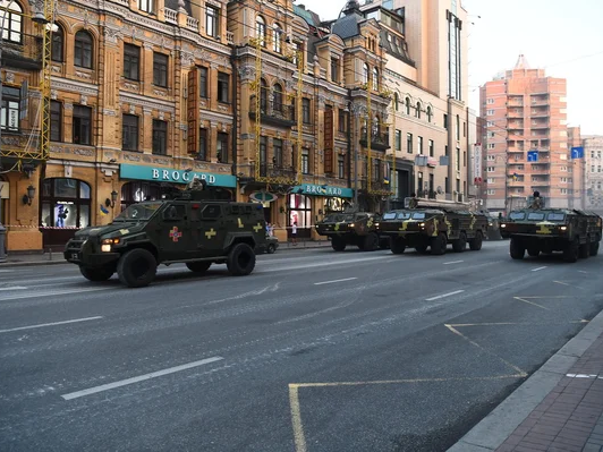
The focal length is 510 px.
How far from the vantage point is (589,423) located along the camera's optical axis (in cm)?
395

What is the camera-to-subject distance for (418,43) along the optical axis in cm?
5432

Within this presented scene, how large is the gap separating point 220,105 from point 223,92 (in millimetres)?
1096

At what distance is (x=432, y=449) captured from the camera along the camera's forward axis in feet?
12.3

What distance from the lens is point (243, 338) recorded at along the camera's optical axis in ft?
22.7

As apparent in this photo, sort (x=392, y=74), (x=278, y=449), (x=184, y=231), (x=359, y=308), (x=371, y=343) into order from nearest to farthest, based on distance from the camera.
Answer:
(x=278, y=449)
(x=371, y=343)
(x=359, y=308)
(x=184, y=231)
(x=392, y=74)

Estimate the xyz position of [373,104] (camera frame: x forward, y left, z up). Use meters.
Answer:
(45.68, -6.42, 10.81)

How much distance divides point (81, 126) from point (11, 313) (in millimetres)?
19383

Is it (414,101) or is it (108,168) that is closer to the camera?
(108,168)

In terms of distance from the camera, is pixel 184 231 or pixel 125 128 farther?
pixel 125 128

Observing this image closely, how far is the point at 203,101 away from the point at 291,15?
10765 mm

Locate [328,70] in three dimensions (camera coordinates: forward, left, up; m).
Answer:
(41.71, -2.17, 12.63)

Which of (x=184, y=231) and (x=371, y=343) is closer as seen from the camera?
(x=371, y=343)

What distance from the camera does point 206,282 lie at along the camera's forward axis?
12.9 meters

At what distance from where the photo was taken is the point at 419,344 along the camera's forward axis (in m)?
6.81

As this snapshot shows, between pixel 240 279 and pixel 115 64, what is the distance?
17982 millimetres

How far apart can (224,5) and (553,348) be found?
102 ft

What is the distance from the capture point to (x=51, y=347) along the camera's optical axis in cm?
627

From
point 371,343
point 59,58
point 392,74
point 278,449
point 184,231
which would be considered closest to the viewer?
point 278,449

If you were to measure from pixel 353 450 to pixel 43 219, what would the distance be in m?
24.5

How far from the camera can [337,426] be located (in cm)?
408

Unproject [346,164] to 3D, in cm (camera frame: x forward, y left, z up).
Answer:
(4341, -380, 518)

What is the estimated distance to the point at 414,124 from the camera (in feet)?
170
